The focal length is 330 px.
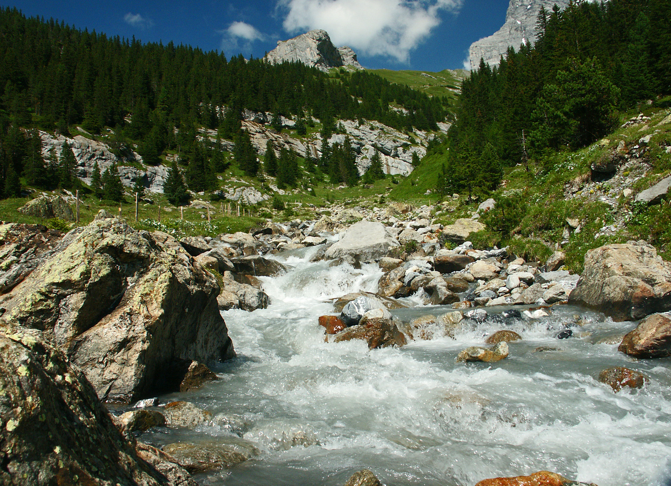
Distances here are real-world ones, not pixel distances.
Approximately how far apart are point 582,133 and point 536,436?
83.4ft

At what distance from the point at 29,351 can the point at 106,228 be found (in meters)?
5.76

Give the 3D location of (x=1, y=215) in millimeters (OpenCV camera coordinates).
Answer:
(-20811, -1696, 20781)

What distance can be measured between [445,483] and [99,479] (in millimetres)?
4296

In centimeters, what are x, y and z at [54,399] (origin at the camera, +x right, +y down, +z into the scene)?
(-179, 99, 212)

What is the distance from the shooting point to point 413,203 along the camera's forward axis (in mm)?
49281

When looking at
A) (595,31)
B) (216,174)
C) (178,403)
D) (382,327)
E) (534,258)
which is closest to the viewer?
(178,403)

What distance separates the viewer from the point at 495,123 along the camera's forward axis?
184 feet

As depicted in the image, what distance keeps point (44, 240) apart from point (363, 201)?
61148 millimetres

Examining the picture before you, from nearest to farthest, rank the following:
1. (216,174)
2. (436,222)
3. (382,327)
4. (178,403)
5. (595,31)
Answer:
(178,403)
(382,327)
(436,222)
(595,31)
(216,174)

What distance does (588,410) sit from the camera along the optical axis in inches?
242

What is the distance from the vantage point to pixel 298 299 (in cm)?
1767

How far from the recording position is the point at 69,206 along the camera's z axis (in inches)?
1200

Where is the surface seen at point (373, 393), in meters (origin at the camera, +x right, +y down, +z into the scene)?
(0.82, 3.26, 7.20)

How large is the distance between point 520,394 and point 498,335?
3376 millimetres

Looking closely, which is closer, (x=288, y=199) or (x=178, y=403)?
(x=178, y=403)

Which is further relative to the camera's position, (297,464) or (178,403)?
(178,403)

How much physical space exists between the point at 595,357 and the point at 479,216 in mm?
18502

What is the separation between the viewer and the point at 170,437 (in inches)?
200

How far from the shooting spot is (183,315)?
7.73m

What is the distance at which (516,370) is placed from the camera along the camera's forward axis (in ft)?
25.7

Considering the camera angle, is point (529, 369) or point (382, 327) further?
point (382, 327)

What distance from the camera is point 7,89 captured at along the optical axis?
7769cm
